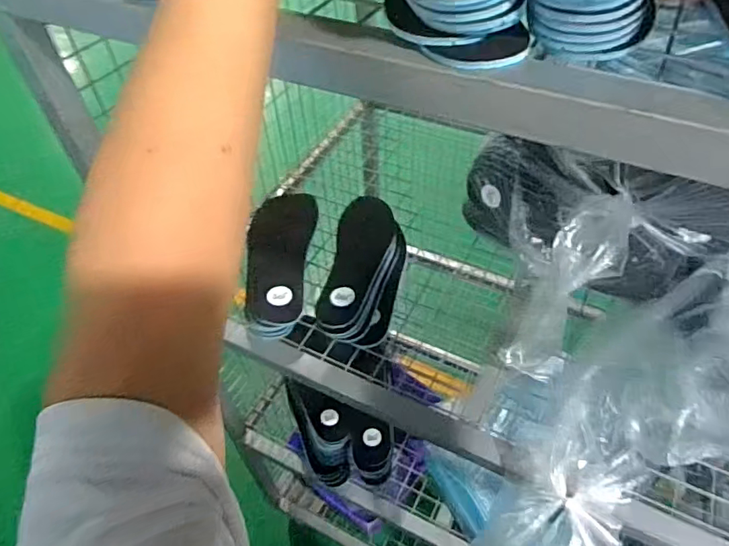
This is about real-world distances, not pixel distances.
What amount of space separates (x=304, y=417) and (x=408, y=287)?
13.78 inches

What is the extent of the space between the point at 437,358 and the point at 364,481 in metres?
0.38

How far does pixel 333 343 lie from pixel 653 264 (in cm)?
34.7

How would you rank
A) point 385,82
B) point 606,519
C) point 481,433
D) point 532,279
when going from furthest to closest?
point 532,279 → point 481,433 → point 606,519 → point 385,82

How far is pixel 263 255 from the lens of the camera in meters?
0.66

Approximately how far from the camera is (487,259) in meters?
0.67

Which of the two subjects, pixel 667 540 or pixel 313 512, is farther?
pixel 313 512

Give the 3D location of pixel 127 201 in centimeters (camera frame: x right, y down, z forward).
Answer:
(-7.9, -2.4, 17.3)

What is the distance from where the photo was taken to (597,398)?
1.652 ft

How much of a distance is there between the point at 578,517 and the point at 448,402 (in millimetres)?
153

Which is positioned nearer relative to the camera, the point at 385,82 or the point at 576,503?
the point at 385,82

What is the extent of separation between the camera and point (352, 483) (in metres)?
0.86

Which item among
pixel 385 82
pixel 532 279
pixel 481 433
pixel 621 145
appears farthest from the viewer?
pixel 532 279

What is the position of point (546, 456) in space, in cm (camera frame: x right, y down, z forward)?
(15.8, 15.9, 44.9)

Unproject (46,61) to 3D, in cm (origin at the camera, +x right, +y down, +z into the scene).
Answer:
(-23.9, -15.9, 38.9)

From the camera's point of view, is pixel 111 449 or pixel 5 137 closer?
pixel 111 449

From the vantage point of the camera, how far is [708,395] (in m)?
0.44

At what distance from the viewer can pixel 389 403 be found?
0.54 metres

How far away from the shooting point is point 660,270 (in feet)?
1.75

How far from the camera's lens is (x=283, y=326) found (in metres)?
0.59

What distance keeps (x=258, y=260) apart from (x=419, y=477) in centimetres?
45.4

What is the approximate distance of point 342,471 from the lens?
85.9 centimetres

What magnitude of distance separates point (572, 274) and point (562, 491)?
19.6 cm
